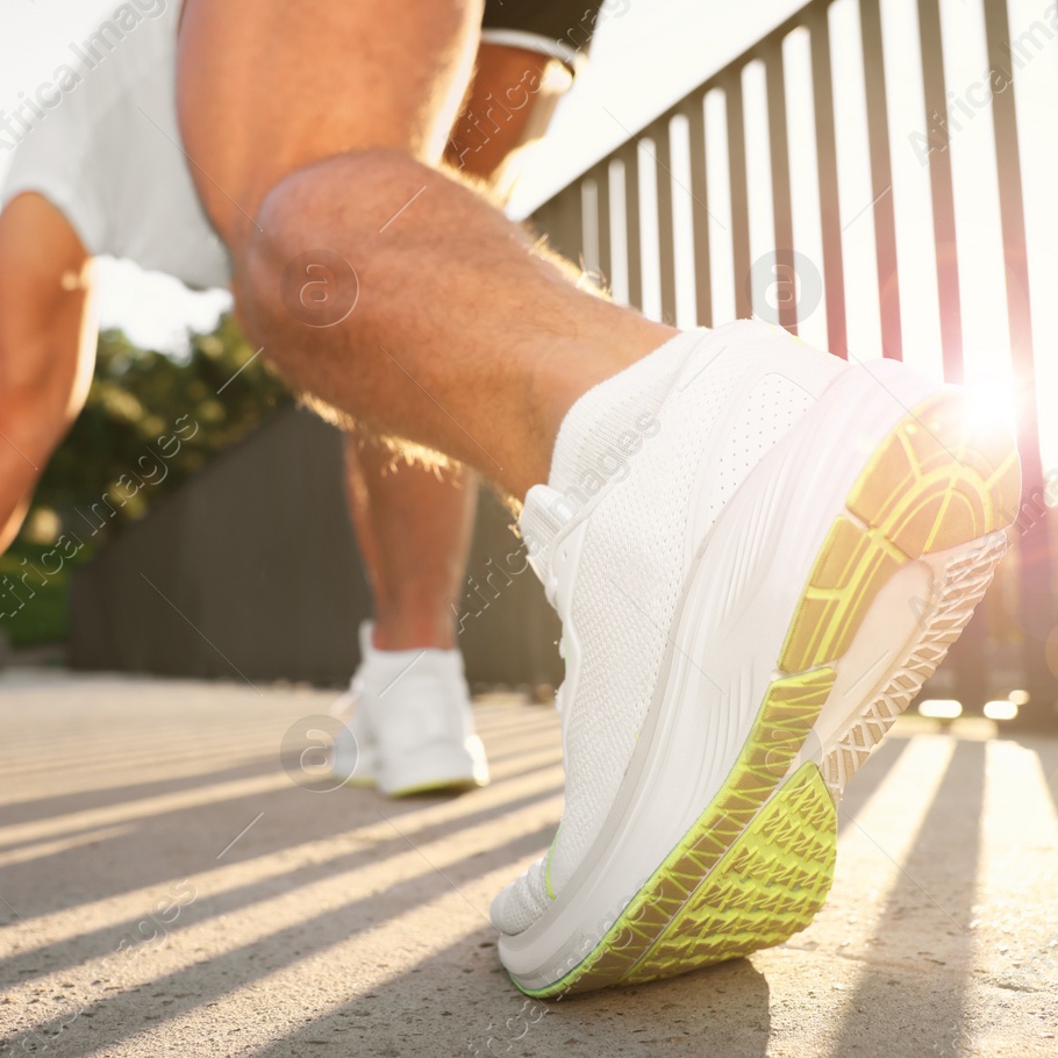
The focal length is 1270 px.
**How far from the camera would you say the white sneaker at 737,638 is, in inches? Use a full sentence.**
The distance from the camera to the white sneaker at 737,638 is 18.2 inches.

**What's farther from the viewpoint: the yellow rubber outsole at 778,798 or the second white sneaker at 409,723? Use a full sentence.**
Looking at the yellow rubber outsole at 778,798 and the second white sneaker at 409,723, the one further back is the second white sneaker.

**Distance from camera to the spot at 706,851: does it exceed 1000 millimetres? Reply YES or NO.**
NO

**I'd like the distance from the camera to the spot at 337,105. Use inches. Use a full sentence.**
The distance from the camera to the spot at 337,105 is 23.0 inches.

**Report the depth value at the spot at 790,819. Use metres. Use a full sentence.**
In camera coordinates, the spot at 790,819 has a depth of 0.468 metres.

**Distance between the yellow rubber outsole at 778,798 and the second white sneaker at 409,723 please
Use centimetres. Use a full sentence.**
The direct distance between the yellow rubber outsole at 778,798 and the second white sneaker at 409,723 works out to 47.7 centimetres.

